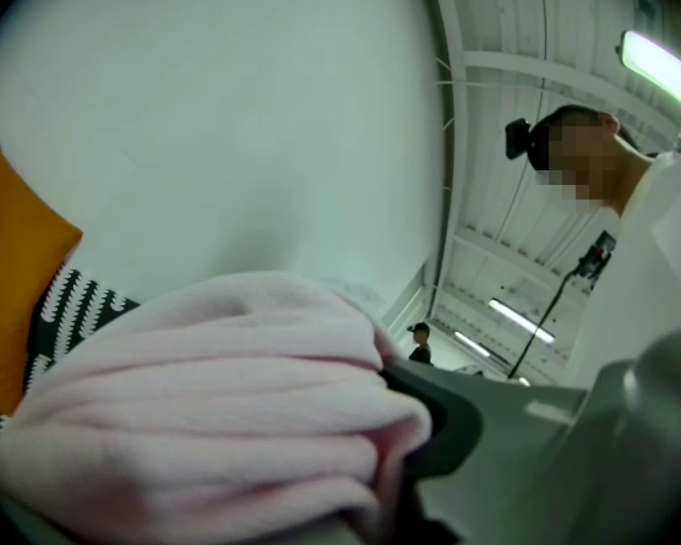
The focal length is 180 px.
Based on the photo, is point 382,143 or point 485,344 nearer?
point 382,143

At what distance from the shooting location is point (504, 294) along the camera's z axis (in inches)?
109.17

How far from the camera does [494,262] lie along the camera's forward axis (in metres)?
2.439

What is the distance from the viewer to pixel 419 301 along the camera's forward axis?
15.478 feet

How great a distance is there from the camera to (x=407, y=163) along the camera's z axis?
1.215 meters

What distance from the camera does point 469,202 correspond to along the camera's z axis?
6.534ft

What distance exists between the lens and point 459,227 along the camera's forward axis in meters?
2.382

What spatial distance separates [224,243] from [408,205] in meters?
1.441

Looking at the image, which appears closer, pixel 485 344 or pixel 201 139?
pixel 201 139

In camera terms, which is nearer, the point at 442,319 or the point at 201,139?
the point at 201,139

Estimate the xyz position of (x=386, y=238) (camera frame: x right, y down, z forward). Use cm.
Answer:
(39.1, -29.2, 152.9)

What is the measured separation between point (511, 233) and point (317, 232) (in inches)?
96.84

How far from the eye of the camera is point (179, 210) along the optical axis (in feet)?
1.602

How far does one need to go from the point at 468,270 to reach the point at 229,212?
378.9 cm

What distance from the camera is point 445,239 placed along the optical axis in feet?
9.248

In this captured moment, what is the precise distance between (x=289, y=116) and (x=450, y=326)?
696.5cm

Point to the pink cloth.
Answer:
(213, 409)

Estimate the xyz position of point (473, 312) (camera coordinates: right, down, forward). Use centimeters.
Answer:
(361.6, 111.5, 434.2)
